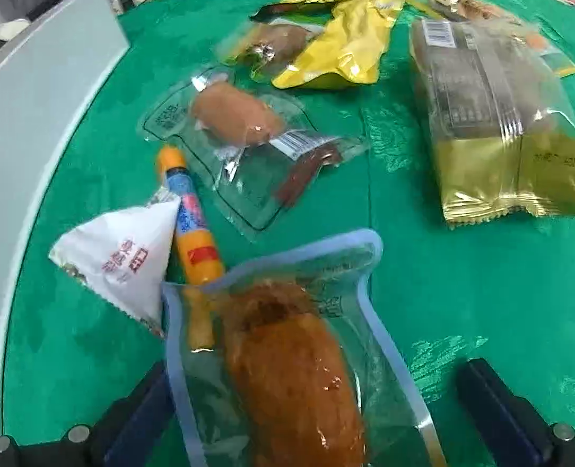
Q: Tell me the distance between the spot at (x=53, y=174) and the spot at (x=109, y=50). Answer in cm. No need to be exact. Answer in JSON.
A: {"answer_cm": 13}
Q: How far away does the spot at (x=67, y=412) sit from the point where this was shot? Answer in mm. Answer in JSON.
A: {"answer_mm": 136}
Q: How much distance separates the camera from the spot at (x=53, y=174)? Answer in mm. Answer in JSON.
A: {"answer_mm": 216}
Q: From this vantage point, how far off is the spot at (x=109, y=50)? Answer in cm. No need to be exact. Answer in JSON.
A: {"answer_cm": 24}
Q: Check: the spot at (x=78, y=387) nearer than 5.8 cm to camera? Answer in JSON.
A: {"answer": false}
